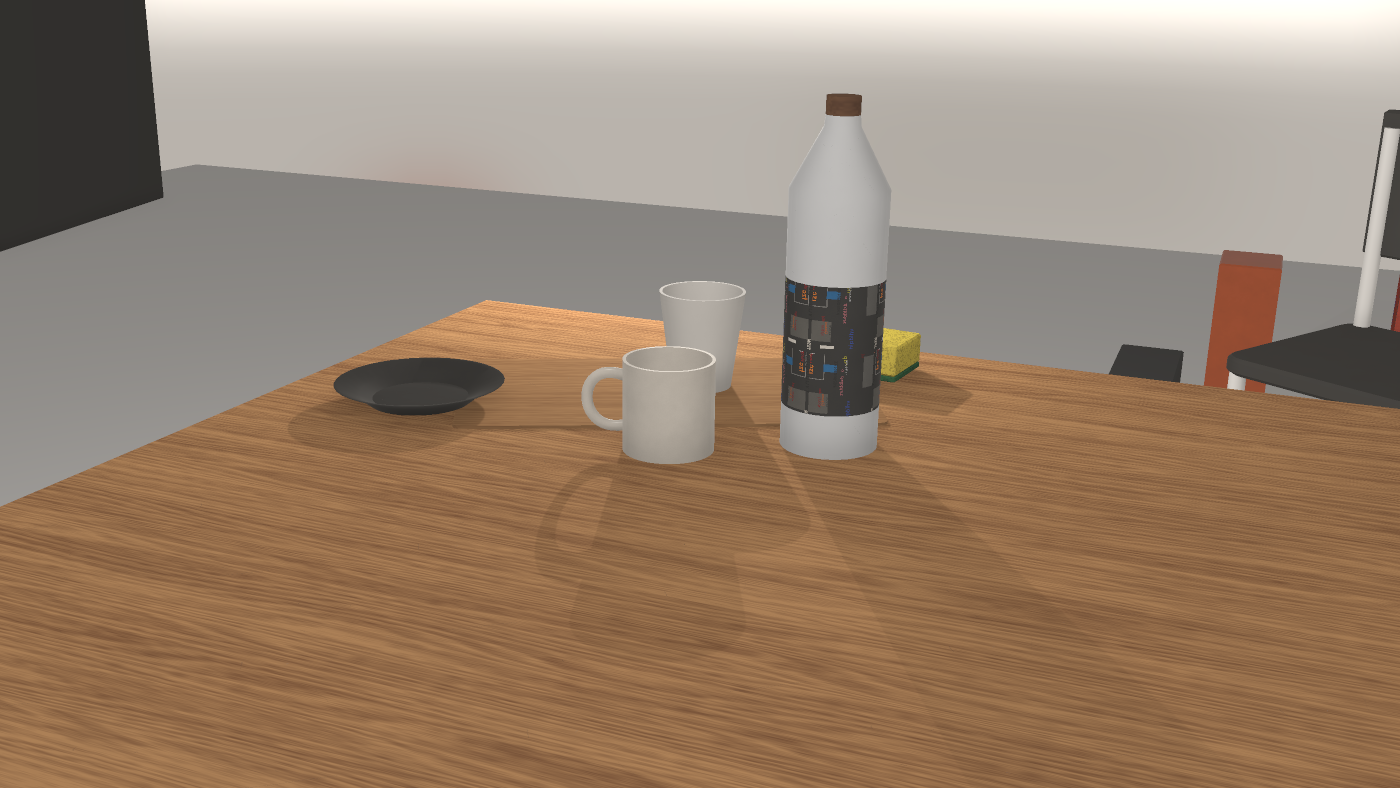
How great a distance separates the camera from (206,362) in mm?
3895

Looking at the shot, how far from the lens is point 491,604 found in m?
0.976

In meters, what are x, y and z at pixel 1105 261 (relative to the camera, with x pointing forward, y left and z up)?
(5.358, -1.515, 0.495)

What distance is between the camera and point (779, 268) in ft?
16.881

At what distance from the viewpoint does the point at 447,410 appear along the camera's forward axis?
4.444 ft

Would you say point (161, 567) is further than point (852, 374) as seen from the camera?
No

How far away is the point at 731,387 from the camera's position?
1451mm

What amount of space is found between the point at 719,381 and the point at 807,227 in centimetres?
26.4

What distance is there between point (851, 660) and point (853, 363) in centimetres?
38.4

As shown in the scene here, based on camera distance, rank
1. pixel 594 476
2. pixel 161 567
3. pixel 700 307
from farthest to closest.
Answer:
1. pixel 700 307
2. pixel 594 476
3. pixel 161 567

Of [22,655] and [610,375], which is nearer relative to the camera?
[22,655]

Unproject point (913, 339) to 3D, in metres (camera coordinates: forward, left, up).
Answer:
(1.505, -0.224, 0.057)

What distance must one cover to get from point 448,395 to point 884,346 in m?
0.443

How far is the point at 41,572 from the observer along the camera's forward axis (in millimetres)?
1012

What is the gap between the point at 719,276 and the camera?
5006mm

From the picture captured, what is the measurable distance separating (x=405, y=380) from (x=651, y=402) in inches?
12.86

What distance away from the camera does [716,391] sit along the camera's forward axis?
1.433m

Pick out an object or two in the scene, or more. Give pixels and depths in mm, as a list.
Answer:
- cup [705, 321]: 1397 mm
- plate [419, 385]: 1426 mm
